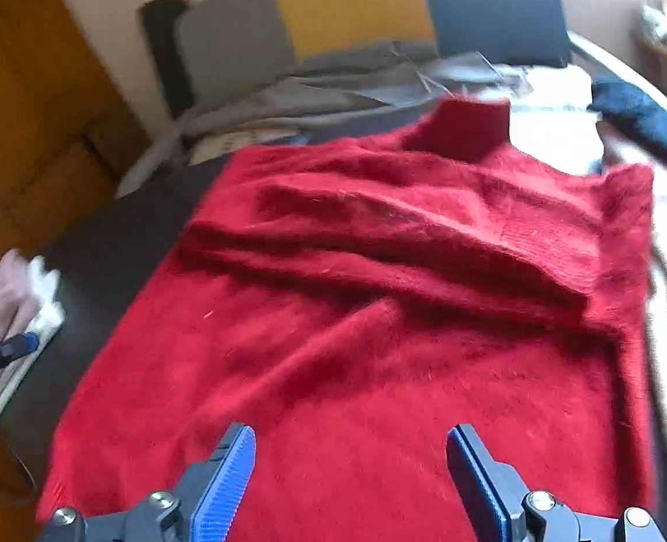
Judging by eye, point (541, 299) is 17.9 centimetres from the camera.
Of the two, point (297, 255) and point (323, 371), the one nearest the camera is point (323, 371).
From the viewpoint of this photo, point (508, 396) is 16.1 centimetres away.
In camera coordinates, point (581, 331) has a depth of 16.4 centimetres.
Checking point (318, 288) against point (397, 538), the one with less depth is point (397, 538).
